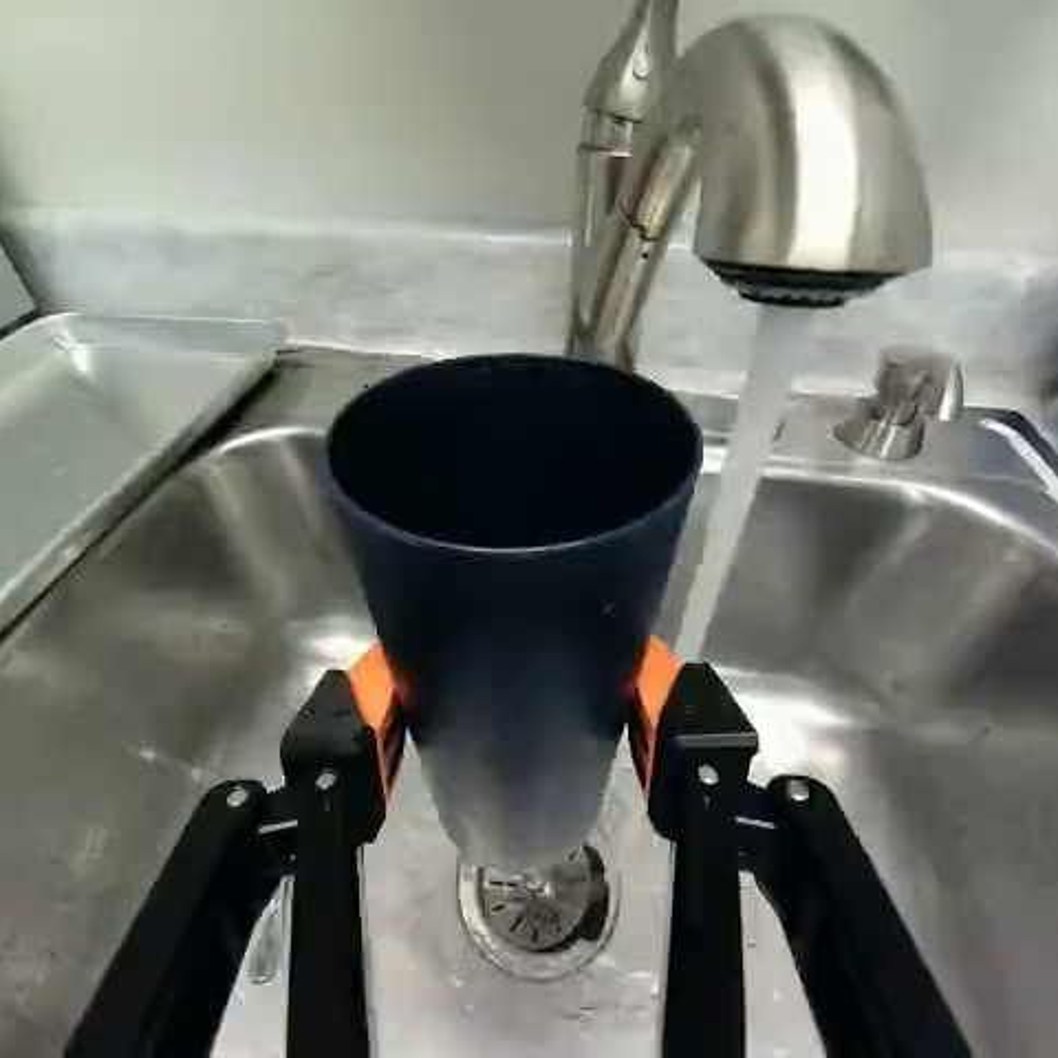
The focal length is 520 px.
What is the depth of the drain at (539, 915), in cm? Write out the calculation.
Physical size ≈ 10.2 cm
Edges: (466, 926), (617, 905)
Size in pixels = √((617 - 466)² + (926 - 905)²) = 152 px
Depth = focal length · physical size / size in pixels = 520 · 10.2 / 152 = 34.9 cm
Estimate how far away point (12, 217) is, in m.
0.429
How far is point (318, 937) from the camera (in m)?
0.090
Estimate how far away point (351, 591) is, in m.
0.455
